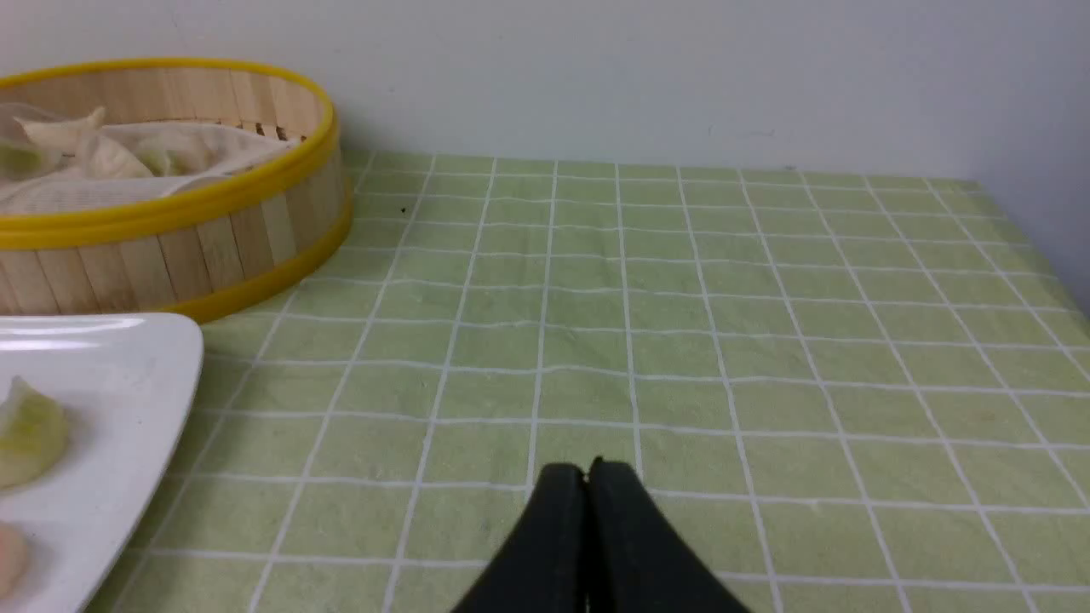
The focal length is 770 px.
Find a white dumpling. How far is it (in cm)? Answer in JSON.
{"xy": [54, 134], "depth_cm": 51.2}
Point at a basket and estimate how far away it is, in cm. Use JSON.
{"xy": [191, 254], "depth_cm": 39.6}
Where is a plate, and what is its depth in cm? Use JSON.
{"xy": [111, 363], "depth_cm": 36.8}
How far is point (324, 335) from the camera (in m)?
0.410
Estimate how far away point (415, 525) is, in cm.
30.7
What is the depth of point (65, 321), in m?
0.376
